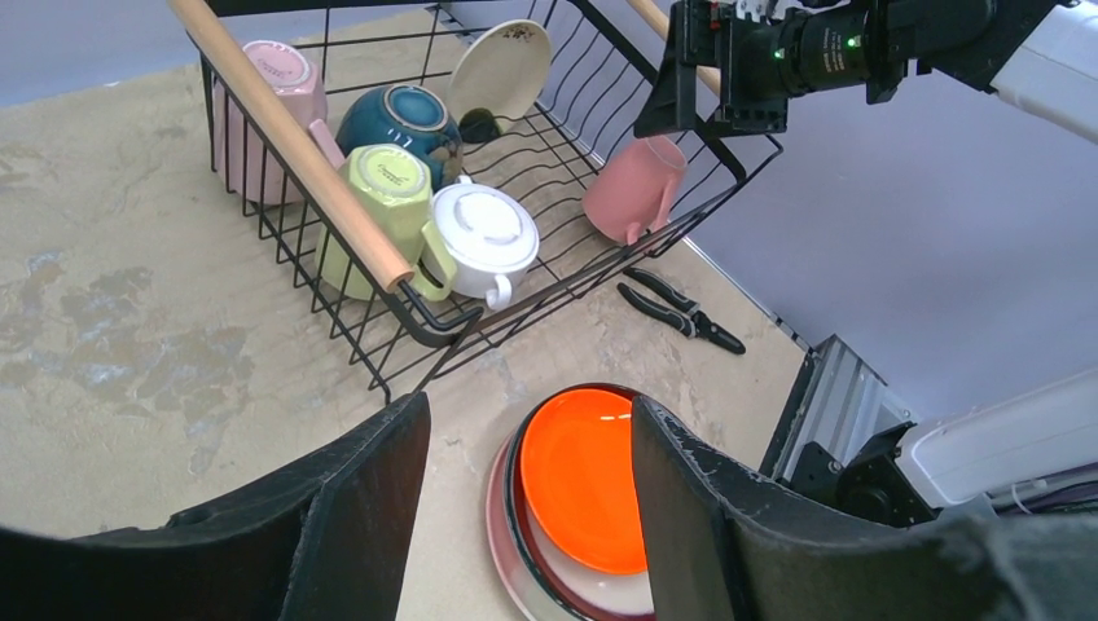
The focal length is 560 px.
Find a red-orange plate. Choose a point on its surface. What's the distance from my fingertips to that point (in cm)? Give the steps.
Where the fingertips would meet: at (528, 405), depth ≈ 14.8 cm
Red-orange plate: at (578, 452), depth ≈ 46.4 cm
Ahead = object depth − fingertip depth = 46.4 − 14.8 = 31.6 cm
Right of the fingertips ≈ 2.6 cm
Down from the fingertips ≈ 9.1 cm
Total distance = √(ahead² + right² + down²) = √(31.6² + 2.6² + 9.1²) = 33.0 cm
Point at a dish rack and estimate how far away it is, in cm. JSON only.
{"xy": [527, 168], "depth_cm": 67.8}
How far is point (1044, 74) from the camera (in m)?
0.323
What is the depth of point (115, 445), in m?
0.362
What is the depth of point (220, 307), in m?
0.437
